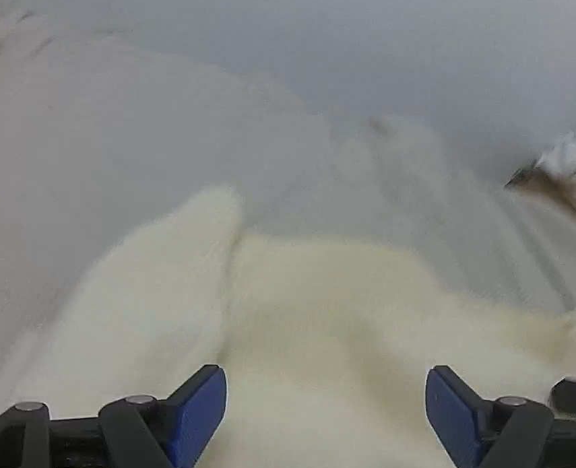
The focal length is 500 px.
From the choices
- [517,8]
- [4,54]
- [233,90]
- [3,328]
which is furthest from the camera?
[517,8]

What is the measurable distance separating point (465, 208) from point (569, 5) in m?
0.706

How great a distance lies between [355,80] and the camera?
3.385ft

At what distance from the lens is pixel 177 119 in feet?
1.576

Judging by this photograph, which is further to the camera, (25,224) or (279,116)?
(279,116)

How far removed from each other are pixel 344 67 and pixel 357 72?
0.095 feet

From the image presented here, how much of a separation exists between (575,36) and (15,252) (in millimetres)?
1127

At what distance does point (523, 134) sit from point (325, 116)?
0.660 m

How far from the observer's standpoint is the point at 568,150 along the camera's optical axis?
998 mm

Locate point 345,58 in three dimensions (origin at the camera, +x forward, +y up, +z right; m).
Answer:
(1.012, 0.370, 0.116)

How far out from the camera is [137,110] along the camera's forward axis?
1.532 ft

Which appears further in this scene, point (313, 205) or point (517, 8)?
point (517, 8)

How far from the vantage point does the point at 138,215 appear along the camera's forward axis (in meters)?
0.341

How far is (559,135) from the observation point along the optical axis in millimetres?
1051

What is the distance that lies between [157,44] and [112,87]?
0.598 m

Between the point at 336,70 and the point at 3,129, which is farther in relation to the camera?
the point at 336,70

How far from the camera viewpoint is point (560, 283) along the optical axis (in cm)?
49.6

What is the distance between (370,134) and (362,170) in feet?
0.382

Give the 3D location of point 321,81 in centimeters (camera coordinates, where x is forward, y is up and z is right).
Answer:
(104.0, 32.5, 6.8)

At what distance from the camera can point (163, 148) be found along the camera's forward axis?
425 mm

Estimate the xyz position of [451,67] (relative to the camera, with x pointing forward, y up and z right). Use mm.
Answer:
(998, 362, 343)

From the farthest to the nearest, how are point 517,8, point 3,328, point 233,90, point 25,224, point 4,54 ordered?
point 517,8
point 233,90
point 4,54
point 25,224
point 3,328

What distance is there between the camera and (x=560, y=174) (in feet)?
3.214
